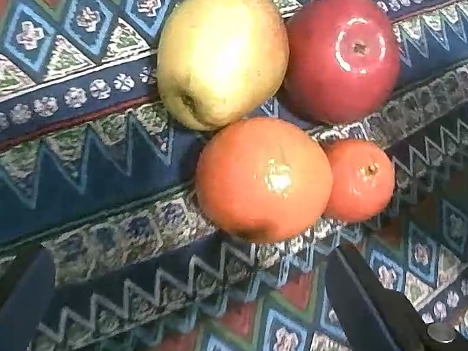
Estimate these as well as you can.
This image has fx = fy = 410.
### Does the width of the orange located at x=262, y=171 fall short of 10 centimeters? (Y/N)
Y

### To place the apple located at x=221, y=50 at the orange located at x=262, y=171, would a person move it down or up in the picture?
down

